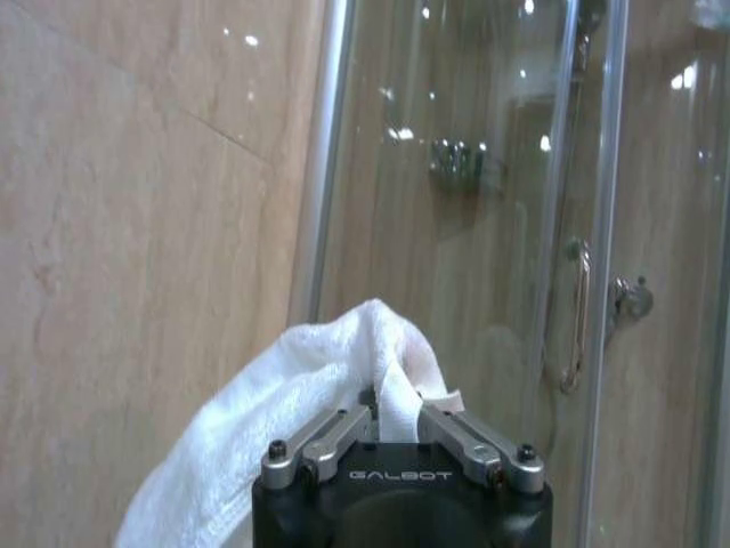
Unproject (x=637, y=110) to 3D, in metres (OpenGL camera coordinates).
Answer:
(0.845, 0.403, -1.169)

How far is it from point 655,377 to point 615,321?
0.168m

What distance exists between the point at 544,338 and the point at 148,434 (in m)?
0.481

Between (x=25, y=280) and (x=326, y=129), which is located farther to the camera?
(x=326, y=129)

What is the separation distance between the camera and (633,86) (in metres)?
1.180

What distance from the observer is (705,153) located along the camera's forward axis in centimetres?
102.5

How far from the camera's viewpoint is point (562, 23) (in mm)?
507

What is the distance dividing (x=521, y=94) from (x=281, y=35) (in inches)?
14.19

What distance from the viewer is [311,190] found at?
2.073 feet

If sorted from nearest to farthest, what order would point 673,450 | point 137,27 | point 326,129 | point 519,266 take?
point 137,27, point 519,266, point 326,129, point 673,450

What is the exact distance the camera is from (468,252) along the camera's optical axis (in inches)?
25.05

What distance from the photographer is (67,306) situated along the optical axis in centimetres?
33.7

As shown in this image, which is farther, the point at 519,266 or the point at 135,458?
the point at 519,266

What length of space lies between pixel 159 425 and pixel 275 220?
261mm

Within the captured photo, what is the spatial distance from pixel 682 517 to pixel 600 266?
3.027 ft

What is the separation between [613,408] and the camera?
1137mm

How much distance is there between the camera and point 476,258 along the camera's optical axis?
2.052ft

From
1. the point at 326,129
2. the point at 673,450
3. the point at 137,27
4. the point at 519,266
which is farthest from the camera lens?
the point at 673,450

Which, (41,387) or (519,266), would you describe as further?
(519,266)

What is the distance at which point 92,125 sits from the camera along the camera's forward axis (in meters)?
0.344

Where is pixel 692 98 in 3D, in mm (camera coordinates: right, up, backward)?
(941, 396, -1080)

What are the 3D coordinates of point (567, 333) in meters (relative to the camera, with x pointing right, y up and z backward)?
(0.252, -0.050, -0.472)

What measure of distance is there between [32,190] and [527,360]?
0.536 m
